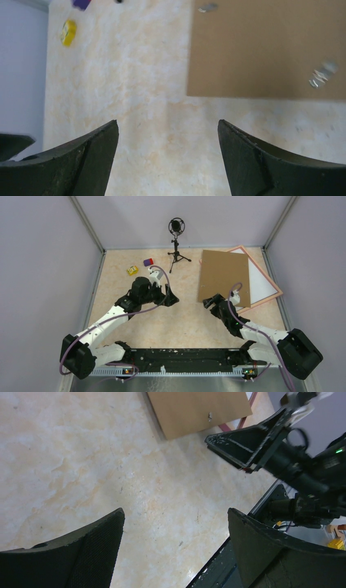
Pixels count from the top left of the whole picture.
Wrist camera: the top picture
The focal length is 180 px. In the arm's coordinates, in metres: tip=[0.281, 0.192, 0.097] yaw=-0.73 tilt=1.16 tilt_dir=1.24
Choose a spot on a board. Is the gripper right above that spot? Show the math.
Board: pixel (269, 49)
Spot straight below the gripper: (218, 123)
Gap right in the image ≈ 0.062 m
Gap up in the image ≈ 0.079 m
Image right, in the arm's axes = (cos(yaw), sin(yaw)) = (cos(-0.73), sin(-0.73)) = (0.745, -0.667)
Image up, in the arm's axes = (-sin(yaw), cos(yaw)) = (0.667, 0.745)
Move = gap right × image right + gap up × image up = 0.062 × (0.745, -0.667) + 0.079 × (0.667, 0.745) = (0.099, 0.018) m
New position = tip + move = (0.281, 0.192) + (0.099, 0.018) = (0.380, 0.210) m
Length of the move = √(0.099² + 0.018²) = 0.101 m
Lined up (within 0.02 m)? 0.101 ≥ 0.02, so no
